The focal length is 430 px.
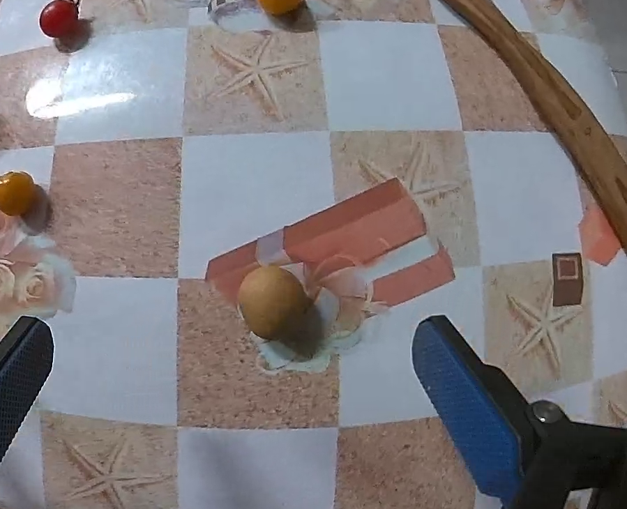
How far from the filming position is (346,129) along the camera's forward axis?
0.612ft

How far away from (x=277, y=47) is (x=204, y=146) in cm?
6.2

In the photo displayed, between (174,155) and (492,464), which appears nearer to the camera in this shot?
(492,464)

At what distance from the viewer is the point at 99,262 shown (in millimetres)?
169

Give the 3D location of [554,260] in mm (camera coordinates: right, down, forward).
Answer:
(118, 6, 185)

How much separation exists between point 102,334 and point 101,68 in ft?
0.430

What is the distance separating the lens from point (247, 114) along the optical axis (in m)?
0.184

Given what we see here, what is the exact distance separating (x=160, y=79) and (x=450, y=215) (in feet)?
0.491

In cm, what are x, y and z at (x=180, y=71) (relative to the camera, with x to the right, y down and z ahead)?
(-6.2, -8.7, 18.4)

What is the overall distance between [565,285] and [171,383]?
18.4 centimetres

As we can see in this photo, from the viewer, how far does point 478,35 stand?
201mm

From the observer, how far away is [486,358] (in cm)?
17.7

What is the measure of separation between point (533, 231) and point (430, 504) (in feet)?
0.432

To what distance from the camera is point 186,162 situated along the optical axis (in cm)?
17.8

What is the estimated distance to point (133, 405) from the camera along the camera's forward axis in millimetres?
162

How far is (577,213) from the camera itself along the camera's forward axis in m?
0.190

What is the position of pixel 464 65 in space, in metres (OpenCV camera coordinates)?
(0.082, -0.093, 0.197)

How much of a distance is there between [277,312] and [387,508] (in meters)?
0.105

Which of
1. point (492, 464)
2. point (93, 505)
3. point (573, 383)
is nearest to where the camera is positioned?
point (492, 464)

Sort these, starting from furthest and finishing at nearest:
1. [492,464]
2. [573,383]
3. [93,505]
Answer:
[573,383]
[93,505]
[492,464]

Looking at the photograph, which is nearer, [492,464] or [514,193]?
[492,464]

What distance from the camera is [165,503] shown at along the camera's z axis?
0.157 meters

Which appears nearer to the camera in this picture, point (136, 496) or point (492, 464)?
point (492, 464)
